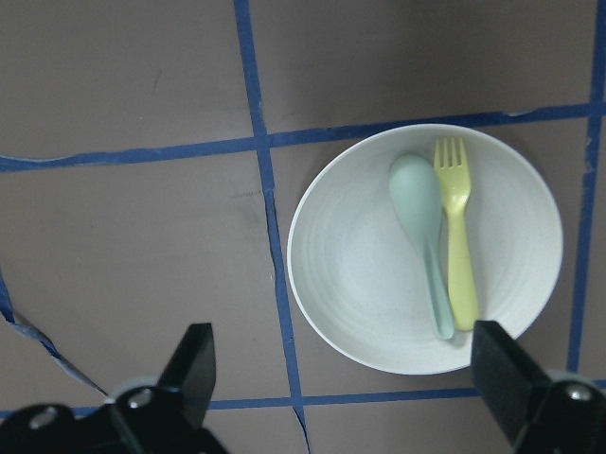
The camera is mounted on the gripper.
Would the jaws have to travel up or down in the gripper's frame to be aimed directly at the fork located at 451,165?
up
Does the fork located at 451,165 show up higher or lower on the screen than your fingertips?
higher
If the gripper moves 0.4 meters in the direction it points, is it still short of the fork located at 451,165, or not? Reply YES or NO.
NO
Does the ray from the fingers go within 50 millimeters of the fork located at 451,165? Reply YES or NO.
NO
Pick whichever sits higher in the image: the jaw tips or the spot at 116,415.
the jaw tips
